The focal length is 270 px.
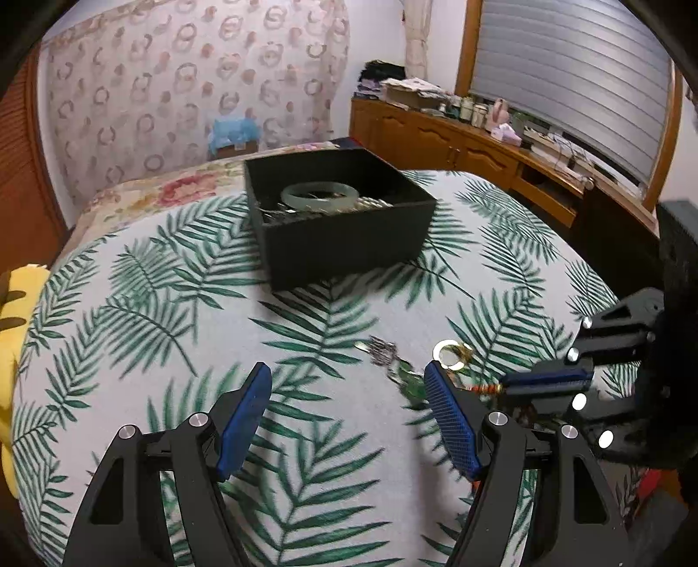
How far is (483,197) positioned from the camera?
341 millimetres

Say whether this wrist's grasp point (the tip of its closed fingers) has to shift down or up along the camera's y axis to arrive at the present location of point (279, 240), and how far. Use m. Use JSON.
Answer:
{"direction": "up", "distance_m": 0.067}

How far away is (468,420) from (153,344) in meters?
0.184

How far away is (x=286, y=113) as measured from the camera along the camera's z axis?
1647 millimetres

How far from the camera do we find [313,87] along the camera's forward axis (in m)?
1.575

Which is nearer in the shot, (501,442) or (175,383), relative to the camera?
(501,442)

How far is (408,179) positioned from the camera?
20.5 centimetres

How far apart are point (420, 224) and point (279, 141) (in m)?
2.044

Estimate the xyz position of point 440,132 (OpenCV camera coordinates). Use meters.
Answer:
(0.536, -0.949, 1.281)

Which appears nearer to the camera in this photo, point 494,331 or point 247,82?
point 494,331

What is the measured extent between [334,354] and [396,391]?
42mm

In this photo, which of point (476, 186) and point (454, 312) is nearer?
point (454, 312)

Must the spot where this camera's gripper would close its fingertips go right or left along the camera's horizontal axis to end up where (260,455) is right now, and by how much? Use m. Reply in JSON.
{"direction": "left", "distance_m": 0.044}

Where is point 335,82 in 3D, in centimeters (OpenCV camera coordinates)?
(-10.3, -168.2, 161.8)

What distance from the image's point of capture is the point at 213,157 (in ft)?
5.059

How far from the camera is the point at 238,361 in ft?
0.480

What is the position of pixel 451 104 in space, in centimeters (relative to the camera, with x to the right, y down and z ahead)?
(70.3, -130.8, 138.0)

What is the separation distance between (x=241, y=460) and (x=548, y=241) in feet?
1.305

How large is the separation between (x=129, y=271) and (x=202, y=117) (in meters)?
1.908

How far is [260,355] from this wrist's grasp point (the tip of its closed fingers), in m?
0.056

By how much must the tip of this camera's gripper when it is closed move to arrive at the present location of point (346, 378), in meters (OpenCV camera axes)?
(-0.001, 0.011, 0.016)

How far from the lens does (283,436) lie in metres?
0.121

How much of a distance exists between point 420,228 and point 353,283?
0.066 metres

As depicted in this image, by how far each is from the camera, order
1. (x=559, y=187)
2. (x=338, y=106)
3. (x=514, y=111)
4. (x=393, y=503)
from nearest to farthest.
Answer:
(x=393, y=503), (x=559, y=187), (x=514, y=111), (x=338, y=106)

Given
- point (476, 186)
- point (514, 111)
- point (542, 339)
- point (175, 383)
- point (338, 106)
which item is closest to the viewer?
point (175, 383)

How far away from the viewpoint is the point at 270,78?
1400mm

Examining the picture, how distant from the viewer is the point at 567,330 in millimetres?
184
